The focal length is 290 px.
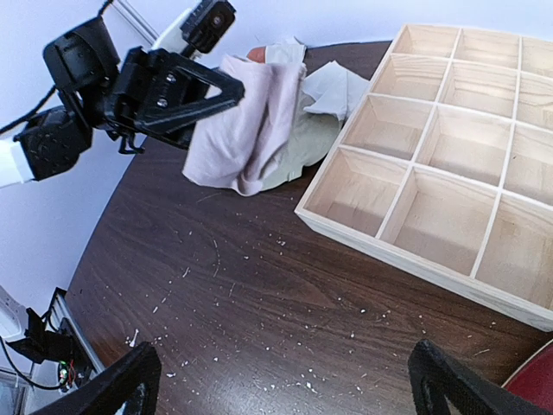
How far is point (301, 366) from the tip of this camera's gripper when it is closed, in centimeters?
20.0

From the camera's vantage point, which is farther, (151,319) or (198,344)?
(151,319)

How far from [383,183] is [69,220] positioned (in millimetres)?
702

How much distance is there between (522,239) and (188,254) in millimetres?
415

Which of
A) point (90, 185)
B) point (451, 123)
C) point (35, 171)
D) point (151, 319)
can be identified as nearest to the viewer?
point (35, 171)

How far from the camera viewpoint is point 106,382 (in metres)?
0.062

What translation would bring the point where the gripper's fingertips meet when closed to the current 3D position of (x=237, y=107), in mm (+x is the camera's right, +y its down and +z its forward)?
(-30, -120, 95)

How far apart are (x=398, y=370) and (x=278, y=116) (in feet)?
0.765

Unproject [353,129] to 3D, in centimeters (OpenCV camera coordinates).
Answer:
(8.3, -8.7, 31.9)

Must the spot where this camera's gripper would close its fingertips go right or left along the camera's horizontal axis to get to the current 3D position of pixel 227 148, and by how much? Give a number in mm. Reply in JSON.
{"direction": "left", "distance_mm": 37}

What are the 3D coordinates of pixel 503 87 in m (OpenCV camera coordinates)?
(0.266, -0.140, 0.260)

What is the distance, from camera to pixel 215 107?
187 mm

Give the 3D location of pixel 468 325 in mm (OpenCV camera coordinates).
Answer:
(163, 104, 204)

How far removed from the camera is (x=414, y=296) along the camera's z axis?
0.793 feet

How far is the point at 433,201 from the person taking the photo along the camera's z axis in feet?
0.889

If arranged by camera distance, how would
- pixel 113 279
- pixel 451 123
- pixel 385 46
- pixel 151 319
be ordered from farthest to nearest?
pixel 113 279
pixel 385 46
pixel 151 319
pixel 451 123

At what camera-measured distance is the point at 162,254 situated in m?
0.444

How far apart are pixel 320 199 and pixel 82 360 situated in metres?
0.525

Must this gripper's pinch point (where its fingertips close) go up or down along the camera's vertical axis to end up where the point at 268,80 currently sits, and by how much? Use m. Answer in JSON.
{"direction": "up", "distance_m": 0.138}

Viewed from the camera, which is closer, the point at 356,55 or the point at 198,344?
the point at 198,344

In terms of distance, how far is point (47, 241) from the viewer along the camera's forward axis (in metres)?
0.566

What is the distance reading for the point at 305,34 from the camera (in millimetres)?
516

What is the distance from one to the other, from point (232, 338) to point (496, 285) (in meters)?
0.282

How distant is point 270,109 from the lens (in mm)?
197

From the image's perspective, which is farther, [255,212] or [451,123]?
[255,212]

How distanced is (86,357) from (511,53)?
842 millimetres

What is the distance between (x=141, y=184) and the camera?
0.588 meters
